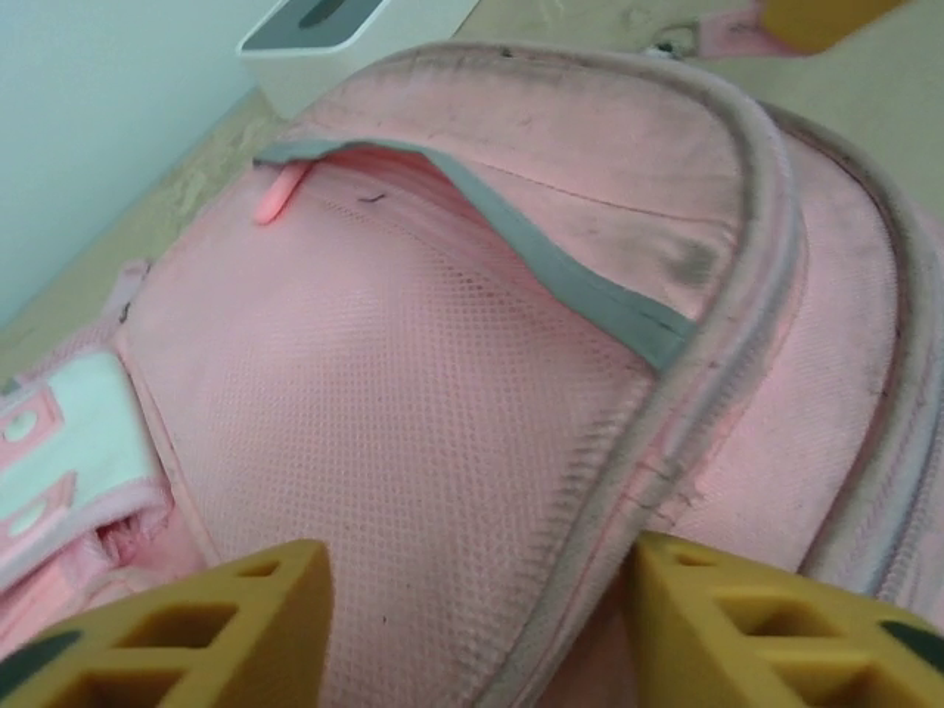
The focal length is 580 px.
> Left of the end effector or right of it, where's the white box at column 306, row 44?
Left
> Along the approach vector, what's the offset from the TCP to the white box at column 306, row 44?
~0.379 m
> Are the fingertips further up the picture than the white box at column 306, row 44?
No
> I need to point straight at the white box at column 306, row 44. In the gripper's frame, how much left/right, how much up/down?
0.119 m to the left / 0.088 m up
